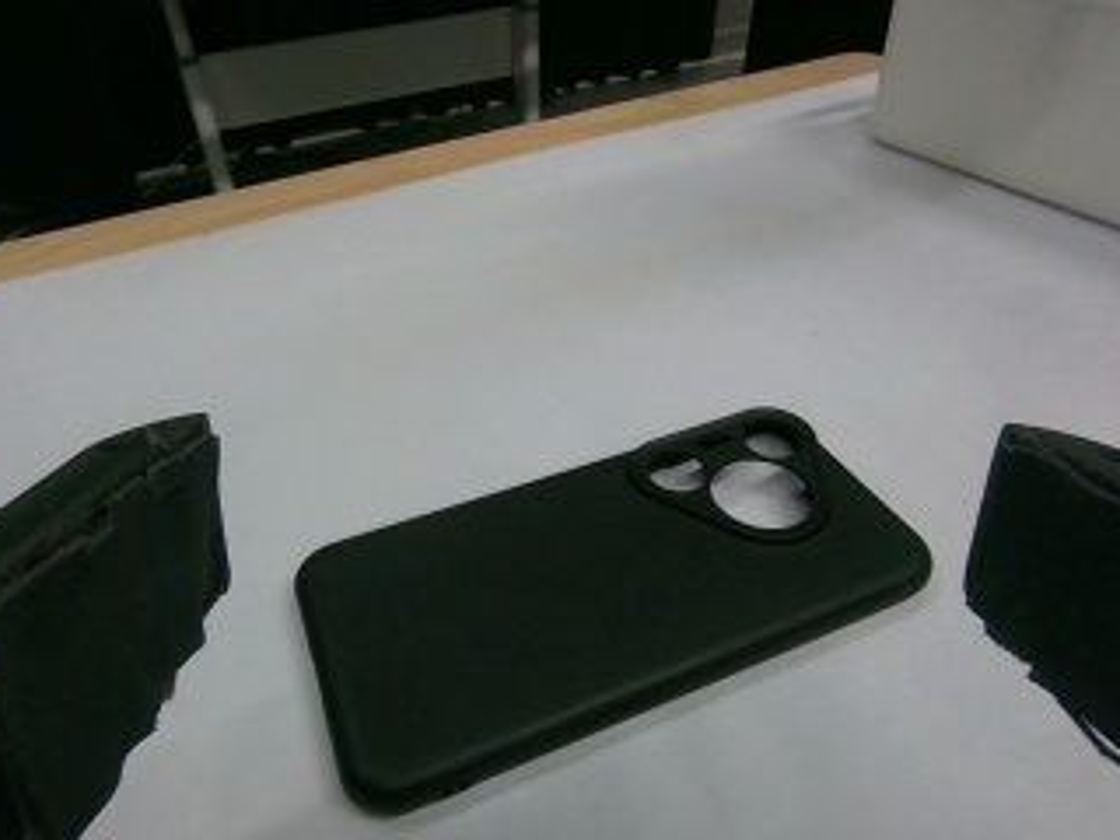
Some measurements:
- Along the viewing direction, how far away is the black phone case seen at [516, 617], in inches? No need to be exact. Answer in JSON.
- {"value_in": 8}
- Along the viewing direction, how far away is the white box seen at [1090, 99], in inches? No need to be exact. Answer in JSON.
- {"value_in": 14}
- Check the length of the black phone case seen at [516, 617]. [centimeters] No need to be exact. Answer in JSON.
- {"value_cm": 16}
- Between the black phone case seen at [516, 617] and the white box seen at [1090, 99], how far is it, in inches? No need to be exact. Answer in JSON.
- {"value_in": 15}
